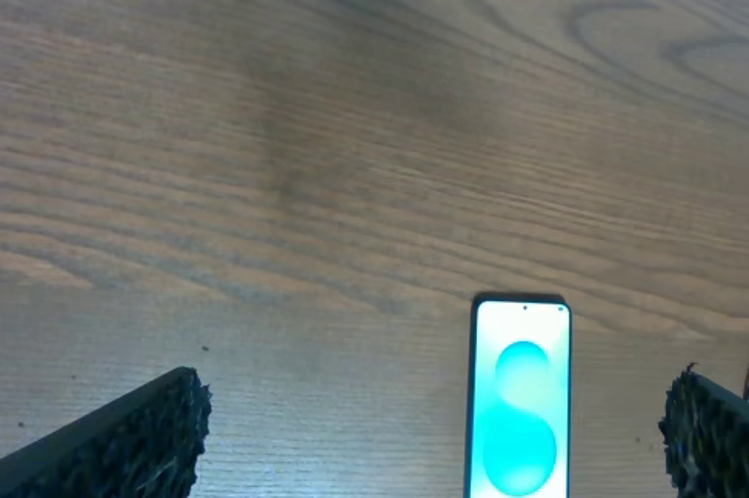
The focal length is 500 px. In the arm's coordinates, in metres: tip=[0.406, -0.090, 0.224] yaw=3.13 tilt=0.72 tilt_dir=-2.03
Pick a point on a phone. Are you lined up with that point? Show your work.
Phone: at (517, 466)
Going straight down, the gripper lands at: (304, 336)
Offset right in the picture ≈ 0.143 m
Offset up in the picture ≈ -0.086 m
Picture right, in the arm's axes = (cos(yaw), sin(yaw)) = (cos(3.13), sin(3.13)) = (-1.000, 0.012)
Picture up, in the arm's axes = (-sin(yaw), cos(yaw)) = (-0.012, -1.000)
Move = offset right * picture right + offset up * picture up = 0.143 * (-1.000, 0.012) + (-0.086) * (-0.012, -1.000) = (-0.142, 0.088) m
Goal = tip + move = (0.406, -0.090) + (-0.142, 0.088) = (0.264, -0.002) m
Length of the move = sqrt((-0.142)^2 + 0.088^2) = 0.167 m
Lined up (within 0.02 m)? 0.167 >= 0.02, so no
